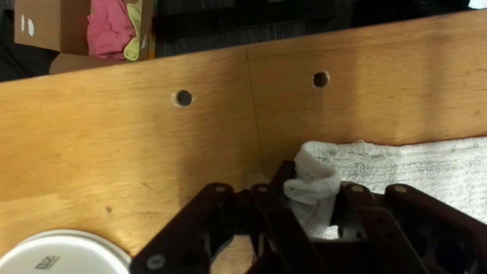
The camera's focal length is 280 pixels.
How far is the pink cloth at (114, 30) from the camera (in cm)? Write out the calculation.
Physical span ≈ 14.8 cm
Edge pixels: (87, 30), (134, 30)
Apparent span = 134 − 87 = 47 px
Distance from the camera = focal length × physical span / apparent span = 280 × 14.8 / 47 = 88.2 cm
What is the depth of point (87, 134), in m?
0.162
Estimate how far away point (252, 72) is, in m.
0.160
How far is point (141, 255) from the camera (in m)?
0.087
